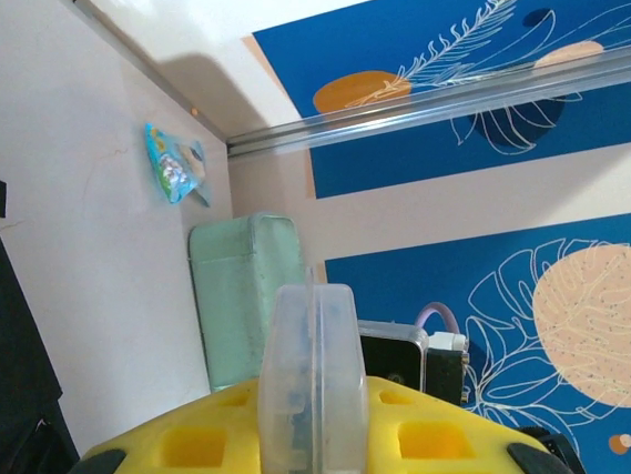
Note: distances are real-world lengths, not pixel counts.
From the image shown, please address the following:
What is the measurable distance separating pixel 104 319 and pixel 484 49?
23.85 inches

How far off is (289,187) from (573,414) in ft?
1.916

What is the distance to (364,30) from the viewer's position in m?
0.555

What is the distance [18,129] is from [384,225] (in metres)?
0.560

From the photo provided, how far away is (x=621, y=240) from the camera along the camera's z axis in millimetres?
680

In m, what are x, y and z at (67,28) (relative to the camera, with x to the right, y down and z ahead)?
(-0.226, -0.190, 0.390)

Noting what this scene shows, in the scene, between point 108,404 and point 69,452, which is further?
point 108,404

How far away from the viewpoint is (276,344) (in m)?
0.073

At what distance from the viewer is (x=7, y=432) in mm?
206

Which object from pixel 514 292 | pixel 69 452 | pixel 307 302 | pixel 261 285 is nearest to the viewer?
pixel 307 302

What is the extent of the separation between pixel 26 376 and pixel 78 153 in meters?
0.222

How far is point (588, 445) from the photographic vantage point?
0.654 metres

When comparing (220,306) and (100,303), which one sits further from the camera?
(220,306)

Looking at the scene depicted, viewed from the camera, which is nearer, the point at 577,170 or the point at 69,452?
the point at 69,452

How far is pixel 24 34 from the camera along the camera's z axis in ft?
1.112

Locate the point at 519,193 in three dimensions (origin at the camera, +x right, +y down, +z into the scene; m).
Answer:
(0.337, -0.071, 0.722)

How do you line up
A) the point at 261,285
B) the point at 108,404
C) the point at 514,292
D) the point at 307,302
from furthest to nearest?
the point at 514,292
the point at 261,285
the point at 108,404
the point at 307,302

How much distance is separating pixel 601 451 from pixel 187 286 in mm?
647

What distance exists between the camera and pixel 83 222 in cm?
37.0

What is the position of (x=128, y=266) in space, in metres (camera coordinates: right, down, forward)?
(-0.182, 0.029, 0.420)

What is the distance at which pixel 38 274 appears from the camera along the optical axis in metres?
0.313

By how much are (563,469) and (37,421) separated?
251 millimetres

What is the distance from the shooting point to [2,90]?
12.19 inches
